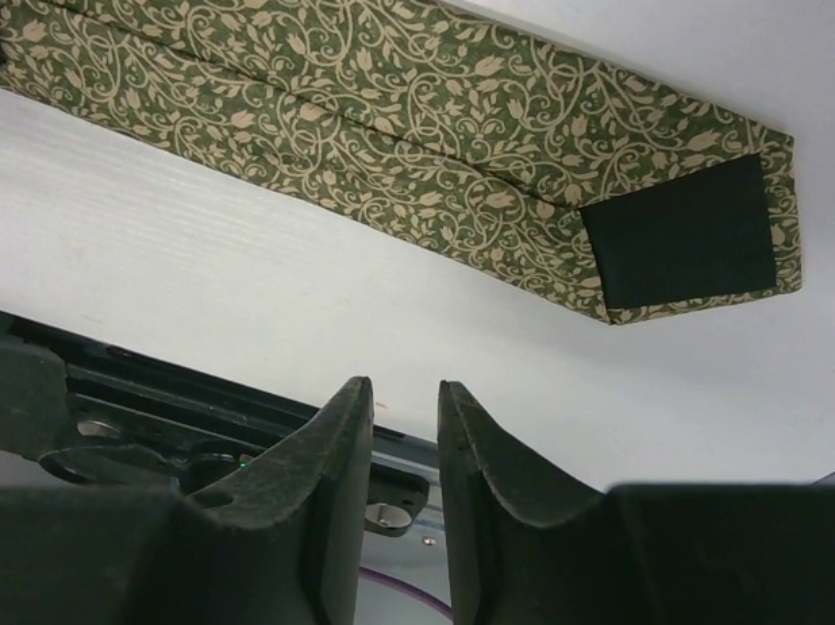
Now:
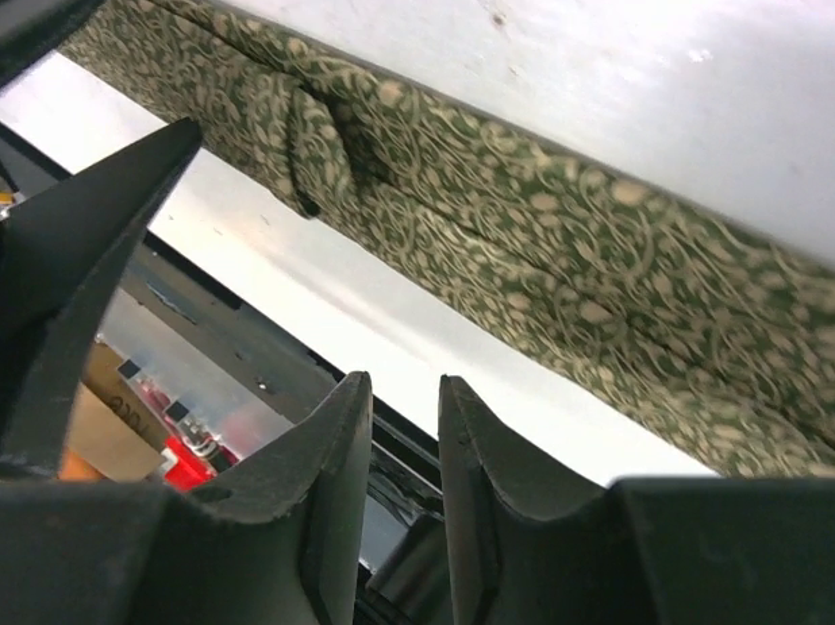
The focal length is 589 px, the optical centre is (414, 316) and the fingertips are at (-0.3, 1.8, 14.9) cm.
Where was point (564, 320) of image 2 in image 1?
[287, 127]
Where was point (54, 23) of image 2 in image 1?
out of view
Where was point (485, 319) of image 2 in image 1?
[211, 154]
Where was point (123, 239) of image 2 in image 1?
out of view
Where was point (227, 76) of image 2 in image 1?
out of view
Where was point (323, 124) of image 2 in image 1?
out of view
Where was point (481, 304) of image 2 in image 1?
[204, 136]
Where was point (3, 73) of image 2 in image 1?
out of view
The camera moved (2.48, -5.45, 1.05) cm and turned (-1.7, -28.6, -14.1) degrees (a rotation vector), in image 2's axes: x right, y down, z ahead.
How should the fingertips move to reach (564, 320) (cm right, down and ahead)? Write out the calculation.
In image 1: (287, 127)
Lens distortion: small
Corrected for the turn = (287, 127) rotated by (1.7, 28.6, 14.1) degrees = (641, 111)
Parallax in y = 111 - 320 = -209 px
Pixels from centre = 111 - 316 = -205 px
Depth = (focal length * move down - pixels from centre * move ahead) / parallax = (589 * (-5.45) - (-205) * 1.05) / (-209) = (-3210.05 - (-215.25)) / (-209) = -2994.8 / (-209) = 14.3 cm
Right of the camera = (x - centre x) * depth / focal length = (564 - 414) * 14.3 / 589 = 3.6 cm
Down from the camera = (y - centre y) * depth / focal length = (320 - 316) * 14.3 / 589 = 0.1 cm
From the fingertips = (right, down, depth) - fingertips = (3.6, 0.1, 14.3) - (-0.3, 1.8, 14.9) = (3.9, -1.7, -0.6) cm
Would closing now pinch that exact spot? maybe
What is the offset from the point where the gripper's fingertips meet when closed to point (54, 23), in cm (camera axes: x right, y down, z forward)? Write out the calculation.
In image 1: out of view, so can't triangulate
Depth by eye ≈ 14.4 cm
Right of the camera ≈ -8.9 cm
Down from the camera ≈ -7.3 cm
From the fingertips = (right, down, depth) - fingertips = (-8.9, -7.3, 14.4) - (-0.3, 1.8, 14.9) = (-8.6, -9.1, -0.5) cm
Would closing now pinch that exact spot? no
